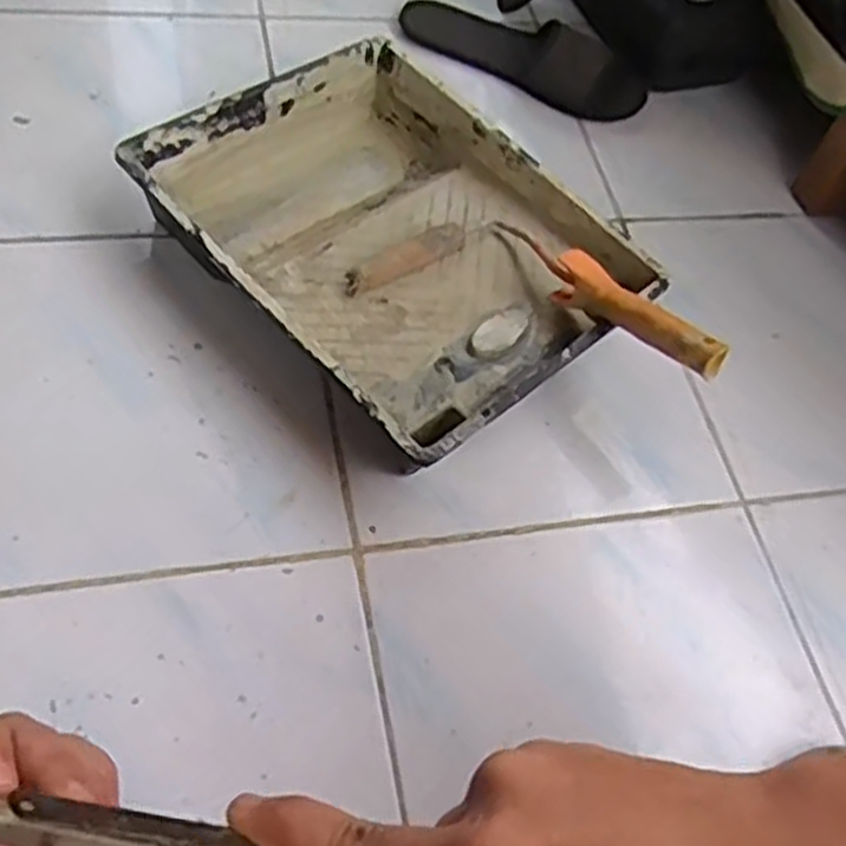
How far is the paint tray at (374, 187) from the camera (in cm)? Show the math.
Edges: (207, 102), (525, 398)
True size ≈ 34.6 cm
Size in the image = √((525 - 207)² + (398 - 102)²) = 434 px
Focal length ≈ 890 px
Depth = focal length × true size / size in the image = 890 × 34.6 / 434 = 71.0 cm
